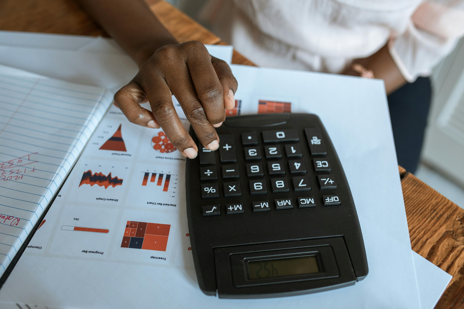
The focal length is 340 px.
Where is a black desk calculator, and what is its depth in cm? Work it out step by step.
Position in the image: (272, 211)
Edges: (237, 116), (301, 292)
Span in the image = sqrt((301 - 237)^2 + (292 - 116)^2) = 187 px
Real span: about 17.3 cm
Distance from the camera = focal length * real span / span in the image = 340 * 17.3 / 187 = 31.5 cm
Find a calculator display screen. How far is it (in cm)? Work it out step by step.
Position in the image: (282, 267)
Edges: (248, 270), (317, 263)
Span in the image = sqrt((317 - 248)^2 + (270 - 263)^2) = 69 px
Real span: about 5.9 cm
Distance from the camera = focal length * real span / span in the image = 340 * 5.9 / 69 = 29.1 cm
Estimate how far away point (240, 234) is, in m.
0.300
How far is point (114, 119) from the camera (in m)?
0.385
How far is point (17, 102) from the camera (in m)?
0.382
